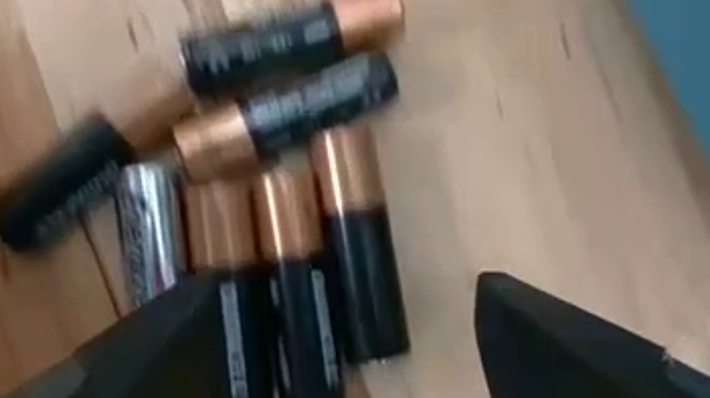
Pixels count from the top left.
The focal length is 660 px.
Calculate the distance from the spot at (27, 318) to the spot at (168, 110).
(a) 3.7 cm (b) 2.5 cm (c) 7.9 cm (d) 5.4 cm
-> d
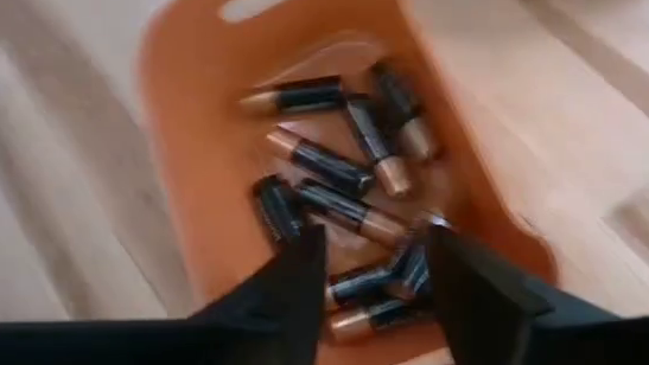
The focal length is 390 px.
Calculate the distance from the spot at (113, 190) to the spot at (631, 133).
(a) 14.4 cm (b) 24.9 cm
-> b
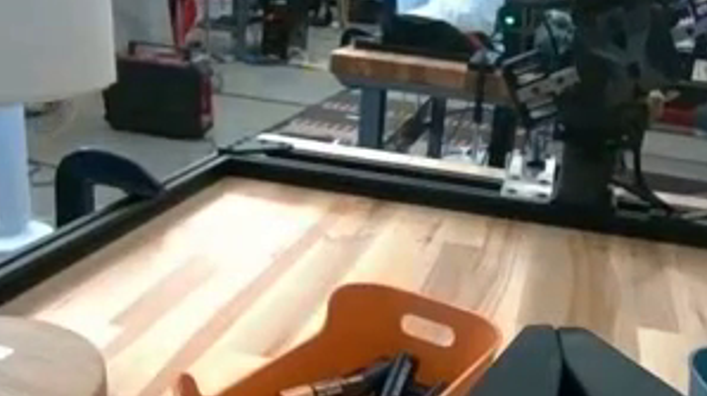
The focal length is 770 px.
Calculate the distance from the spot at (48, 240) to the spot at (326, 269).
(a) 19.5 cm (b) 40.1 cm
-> a
